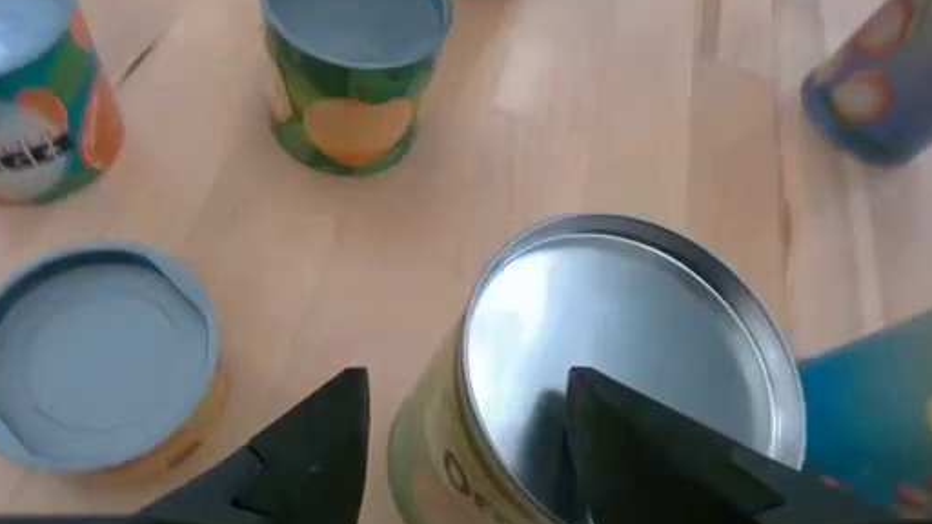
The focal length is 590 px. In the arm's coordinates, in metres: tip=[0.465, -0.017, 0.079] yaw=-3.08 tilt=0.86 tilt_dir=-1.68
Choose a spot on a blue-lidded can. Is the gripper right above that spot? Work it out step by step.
Blue-lidded can: at (909, 80)
Spot straight below the gripper: (475, 406)
Gap right in the picture ≈ 0.218 m
Gap up in the picture ≈ 0.175 m
Picture right, in the arm's axes = (cos(yaw), sin(yaw)) = (cos(-3.08), sin(-3.08)) = (-0.998, -0.062)
Picture up, in the arm's axes = (-sin(yaw), cos(yaw)) = (0.062, -0.998)
Move = gap right · picture right + gap up · picture up = 0.218 · (-0.998, -0.062) + 0.175 · (0.062, -0.998) = (-0.207, -0.188) m
New position = tip + move = (0.465, -0.017) + (-0.207, -0.188) = (0.258, -0.205) m
Distance to move = √((-0.207)² + (-0.188)²) = 0.280 m
Lined up (within 0.02 m)? 0.280 ≥ 0.02, so no
